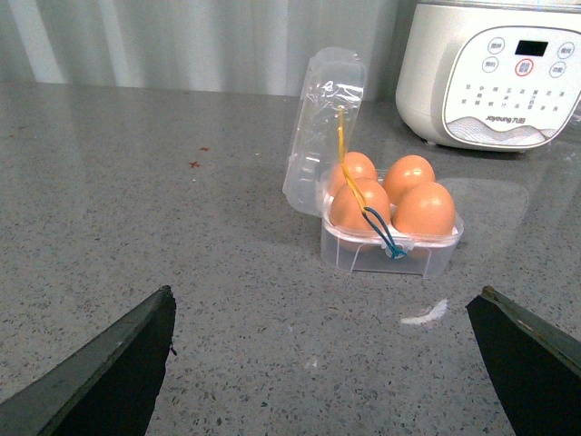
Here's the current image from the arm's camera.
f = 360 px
What are the components, in cm, of the vector that starts at the fingertips and ends at the egg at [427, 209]? Use camera axes x right, y down, z forward. -> 8.4, -3.1, 14.2
